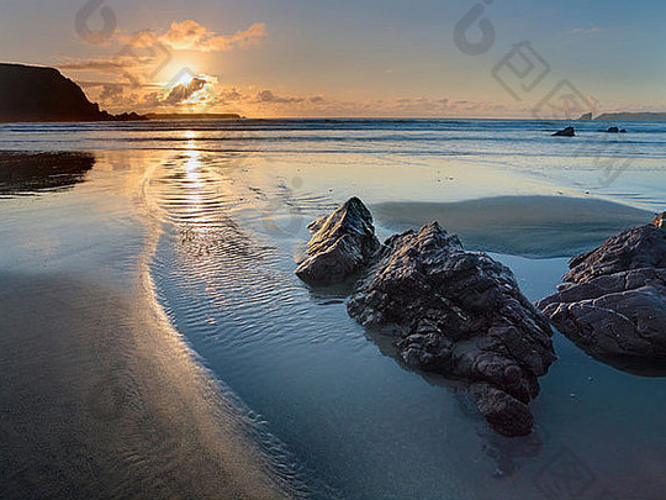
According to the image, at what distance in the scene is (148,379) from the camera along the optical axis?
11.4ft

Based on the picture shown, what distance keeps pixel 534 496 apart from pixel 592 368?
175cm

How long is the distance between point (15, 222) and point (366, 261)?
6774 millimetres

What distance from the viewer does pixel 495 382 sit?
10.9 feet

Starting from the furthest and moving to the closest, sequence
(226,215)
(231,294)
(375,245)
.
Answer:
(226,215), (375,245), (231,294)

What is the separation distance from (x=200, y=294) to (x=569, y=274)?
15.3 ft

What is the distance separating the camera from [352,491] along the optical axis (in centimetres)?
254

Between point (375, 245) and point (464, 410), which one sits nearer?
point (464, 410)

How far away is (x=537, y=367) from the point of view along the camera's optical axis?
11.8 feet

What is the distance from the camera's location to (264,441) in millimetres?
2899

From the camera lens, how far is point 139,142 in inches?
1289

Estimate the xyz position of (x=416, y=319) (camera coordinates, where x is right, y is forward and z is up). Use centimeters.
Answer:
(80, 417, -66)

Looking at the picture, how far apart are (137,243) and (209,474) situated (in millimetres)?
5177

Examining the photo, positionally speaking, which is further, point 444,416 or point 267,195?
point 267,195

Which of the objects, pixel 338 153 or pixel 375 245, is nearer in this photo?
pixel 375 245

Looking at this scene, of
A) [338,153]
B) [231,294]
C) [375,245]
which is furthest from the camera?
[338,153]

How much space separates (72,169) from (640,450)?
18.8 metres

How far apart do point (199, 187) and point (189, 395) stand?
32.8ft

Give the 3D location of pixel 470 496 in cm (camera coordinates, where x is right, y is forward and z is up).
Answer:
(79, 250, -142)

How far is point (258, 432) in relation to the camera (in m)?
2.98

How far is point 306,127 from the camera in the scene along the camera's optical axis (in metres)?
54.6

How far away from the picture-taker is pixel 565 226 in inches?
322

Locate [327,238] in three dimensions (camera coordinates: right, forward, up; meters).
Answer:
(-0.08, 6.28, 0.16)
